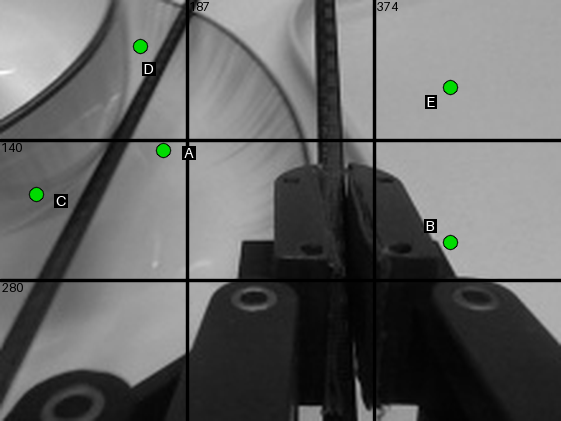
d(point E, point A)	11.6 centimetres
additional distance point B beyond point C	4.8 centimetres
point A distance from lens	19.3 centimetres
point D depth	20.3 centimetres
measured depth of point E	22.0 centimetres
